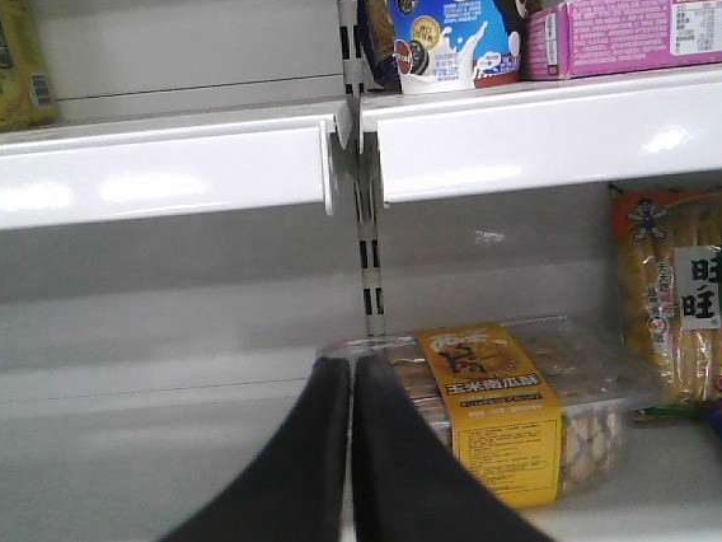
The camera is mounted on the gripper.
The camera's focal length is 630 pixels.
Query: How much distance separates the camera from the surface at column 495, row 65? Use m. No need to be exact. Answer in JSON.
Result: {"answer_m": 0.33}
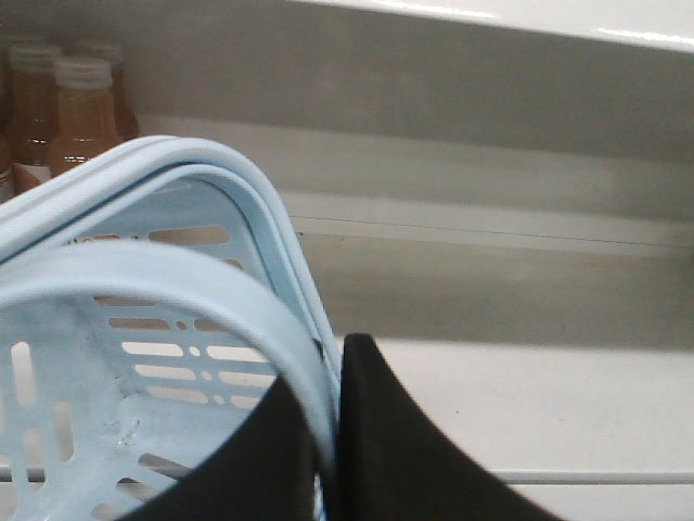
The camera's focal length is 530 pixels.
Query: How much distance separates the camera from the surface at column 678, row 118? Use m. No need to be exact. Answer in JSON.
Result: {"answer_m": 0.61}
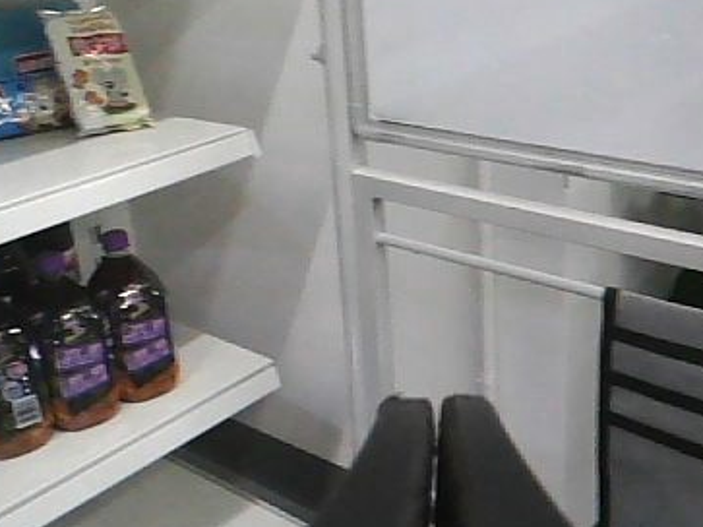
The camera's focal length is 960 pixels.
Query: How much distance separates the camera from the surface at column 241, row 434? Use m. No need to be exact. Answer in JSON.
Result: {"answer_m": 1.66}
